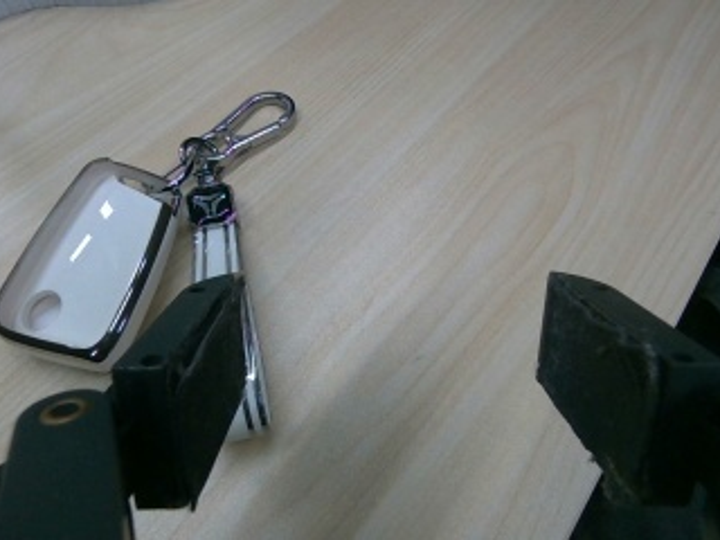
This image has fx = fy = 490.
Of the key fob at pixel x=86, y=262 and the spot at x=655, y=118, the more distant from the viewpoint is the spot at x=655, y=118.
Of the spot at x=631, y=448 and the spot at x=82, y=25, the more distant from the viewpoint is the spot at x=82, y=25.
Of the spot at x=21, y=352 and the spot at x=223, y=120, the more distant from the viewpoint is the spot at x=223, y=120.
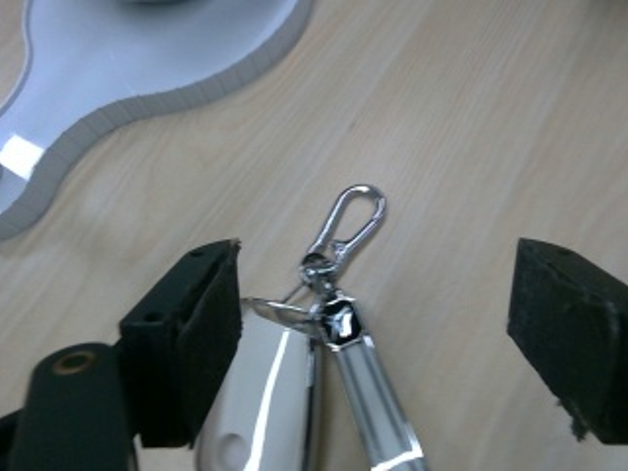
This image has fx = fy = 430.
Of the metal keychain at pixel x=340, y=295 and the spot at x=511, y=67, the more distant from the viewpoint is the spot at x=511, y=67.
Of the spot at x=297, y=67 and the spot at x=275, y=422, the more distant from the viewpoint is the spot at x=297, y=67.
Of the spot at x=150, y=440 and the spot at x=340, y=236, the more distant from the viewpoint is the spot at x=340, y=236.
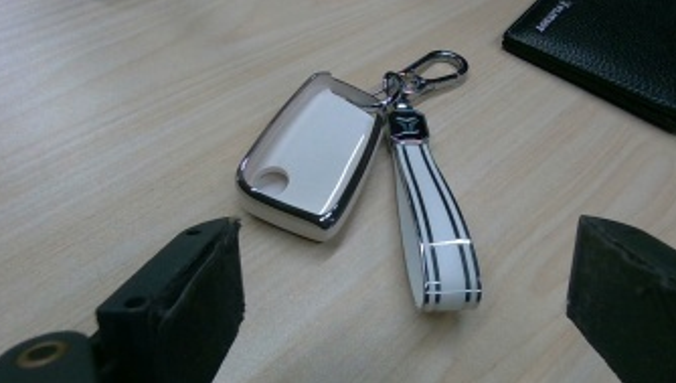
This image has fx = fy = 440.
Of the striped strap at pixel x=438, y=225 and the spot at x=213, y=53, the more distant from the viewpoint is the spot at x=213, y=53.
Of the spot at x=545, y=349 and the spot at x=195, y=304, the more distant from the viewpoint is the spot at x=545, y=349.
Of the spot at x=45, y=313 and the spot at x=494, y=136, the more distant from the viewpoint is the spot at x=494, y=136.
